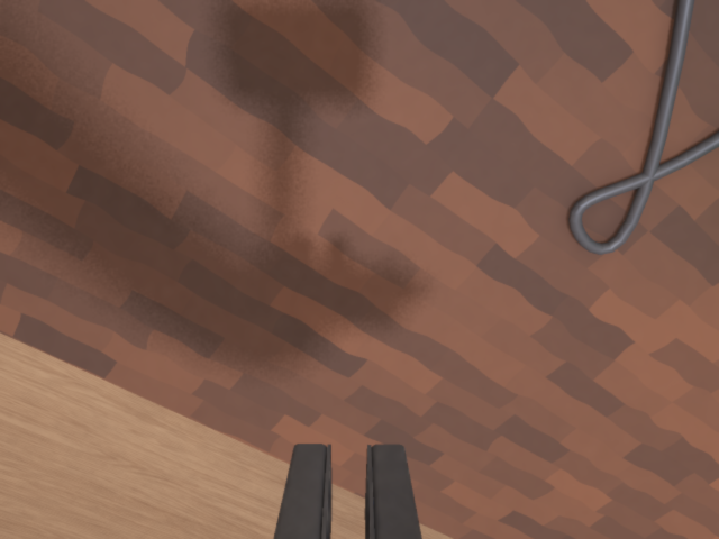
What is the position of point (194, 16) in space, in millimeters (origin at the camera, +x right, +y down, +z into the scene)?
(-68, -104, 200)

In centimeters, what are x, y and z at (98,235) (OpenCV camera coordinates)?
(-13.3, -1.7, 24.8)

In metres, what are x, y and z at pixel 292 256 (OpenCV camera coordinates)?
(-0.035, -0.007, 0.256)

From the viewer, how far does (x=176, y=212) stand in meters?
0.243

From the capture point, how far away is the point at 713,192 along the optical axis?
0.242m

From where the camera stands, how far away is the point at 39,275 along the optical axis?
259mm

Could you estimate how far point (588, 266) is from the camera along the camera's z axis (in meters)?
0.262

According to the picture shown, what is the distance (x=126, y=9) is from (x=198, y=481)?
5.312 ft

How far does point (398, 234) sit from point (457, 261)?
0.036 meters

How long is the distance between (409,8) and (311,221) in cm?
10.5

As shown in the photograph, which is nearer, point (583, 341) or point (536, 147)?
point (536, 147)

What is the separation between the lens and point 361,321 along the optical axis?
0.908ft

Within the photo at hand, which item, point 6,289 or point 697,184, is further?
point 6,289

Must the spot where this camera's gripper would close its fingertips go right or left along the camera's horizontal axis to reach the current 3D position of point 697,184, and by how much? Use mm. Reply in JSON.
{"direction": "right", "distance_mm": 169}

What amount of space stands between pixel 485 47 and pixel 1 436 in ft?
5.784

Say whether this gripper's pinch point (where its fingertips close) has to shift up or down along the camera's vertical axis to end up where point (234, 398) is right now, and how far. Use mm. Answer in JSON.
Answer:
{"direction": "down", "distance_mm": 34}

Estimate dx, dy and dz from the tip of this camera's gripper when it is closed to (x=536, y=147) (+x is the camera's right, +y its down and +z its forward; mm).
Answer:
(86, -104, 121)

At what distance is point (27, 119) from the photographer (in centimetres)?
21.9

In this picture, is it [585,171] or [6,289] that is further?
[6,289]

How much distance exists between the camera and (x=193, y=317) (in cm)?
27.3

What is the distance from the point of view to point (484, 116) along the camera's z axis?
22.2cm

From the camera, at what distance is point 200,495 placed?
1.588m

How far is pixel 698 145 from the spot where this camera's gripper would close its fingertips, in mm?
225

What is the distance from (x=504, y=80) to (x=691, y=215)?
0.123 metres

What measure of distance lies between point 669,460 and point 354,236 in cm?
27.9
